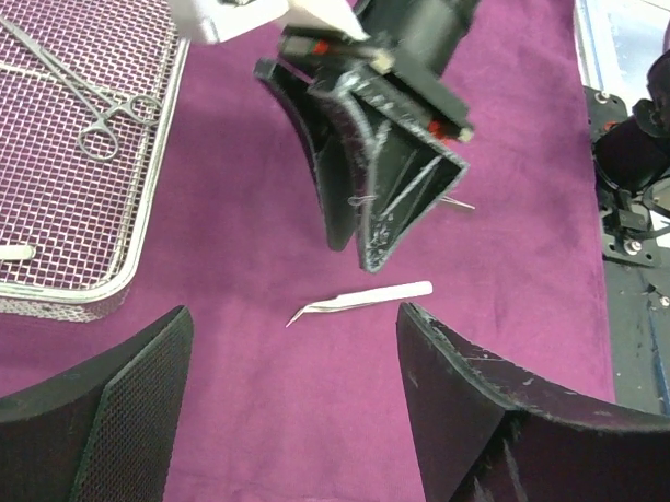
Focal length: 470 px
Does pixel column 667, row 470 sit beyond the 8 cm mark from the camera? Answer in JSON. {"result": false}
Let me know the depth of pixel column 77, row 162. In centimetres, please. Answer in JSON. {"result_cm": 30.4}
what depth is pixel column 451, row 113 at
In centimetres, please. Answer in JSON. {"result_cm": 23.4}
